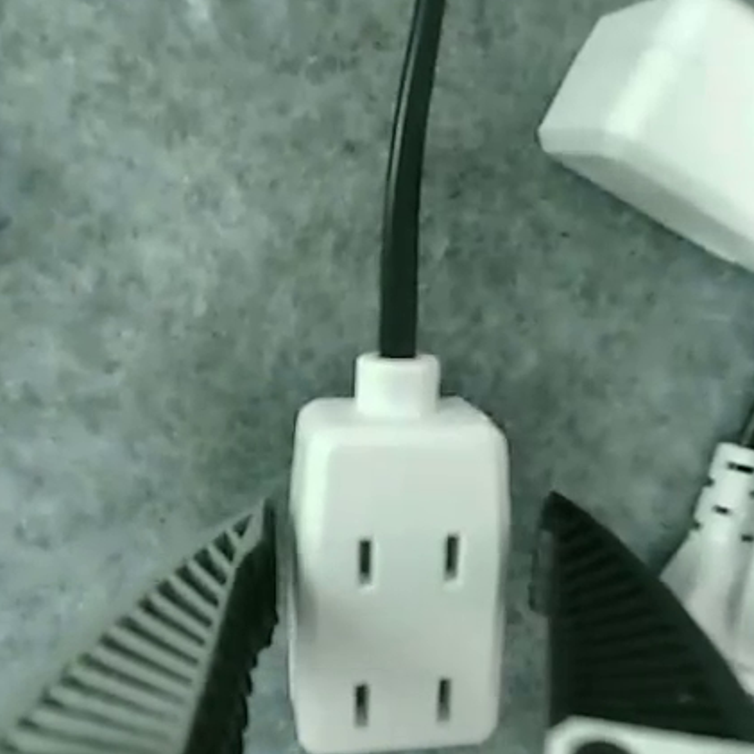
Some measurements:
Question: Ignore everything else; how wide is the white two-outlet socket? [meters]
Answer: about 0.029 m

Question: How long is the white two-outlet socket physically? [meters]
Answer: about 0.056 m

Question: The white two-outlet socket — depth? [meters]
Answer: about 0.110 m

